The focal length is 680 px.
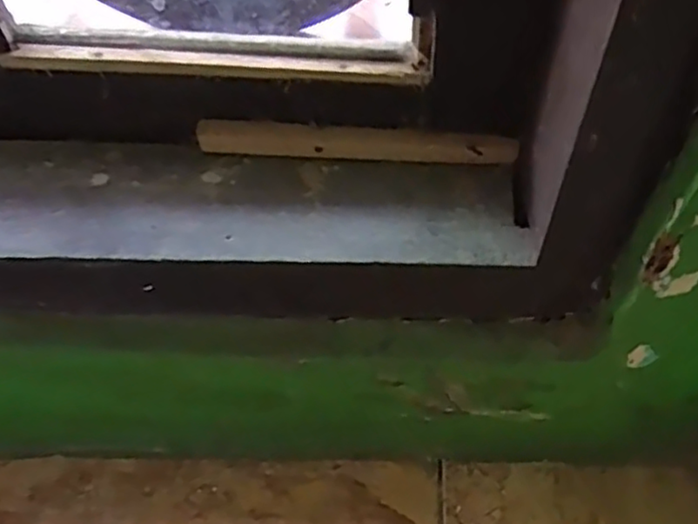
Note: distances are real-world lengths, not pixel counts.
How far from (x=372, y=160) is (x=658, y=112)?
163mm

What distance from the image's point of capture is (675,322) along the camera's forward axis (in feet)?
1.11

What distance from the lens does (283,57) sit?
1.160ft

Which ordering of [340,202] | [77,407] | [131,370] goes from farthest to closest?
[77,407] > [131,370] > [340,202]

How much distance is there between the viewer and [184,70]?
0.35 metres

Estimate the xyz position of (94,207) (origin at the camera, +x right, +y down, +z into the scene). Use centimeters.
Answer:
(-13.0, -2.8, 37.2)

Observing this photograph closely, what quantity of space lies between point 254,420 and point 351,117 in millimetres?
228

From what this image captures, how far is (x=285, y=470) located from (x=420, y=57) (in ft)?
1.07

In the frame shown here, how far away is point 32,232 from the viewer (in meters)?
0.36

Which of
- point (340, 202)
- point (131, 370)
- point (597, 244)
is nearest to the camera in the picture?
point (597, 244)

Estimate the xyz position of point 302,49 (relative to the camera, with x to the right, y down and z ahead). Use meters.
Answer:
(-0.022, -0.106, 0.353)

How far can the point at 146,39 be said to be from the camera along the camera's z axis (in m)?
0.35

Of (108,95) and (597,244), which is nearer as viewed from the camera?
(597,244)

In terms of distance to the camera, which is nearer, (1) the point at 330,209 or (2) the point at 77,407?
(1) the point at 330,209

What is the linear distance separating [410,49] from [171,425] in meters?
0.31

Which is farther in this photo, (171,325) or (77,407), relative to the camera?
(77,407)

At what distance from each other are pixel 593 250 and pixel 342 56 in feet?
0.53

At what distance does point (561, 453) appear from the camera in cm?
50.5

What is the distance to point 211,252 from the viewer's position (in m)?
0.35

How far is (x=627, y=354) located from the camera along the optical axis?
36.3cm

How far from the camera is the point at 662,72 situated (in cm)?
23.9

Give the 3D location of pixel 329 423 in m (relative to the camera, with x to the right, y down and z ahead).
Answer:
(-0.013, 0.116, 0.488)

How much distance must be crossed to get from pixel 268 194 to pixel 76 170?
103 mm
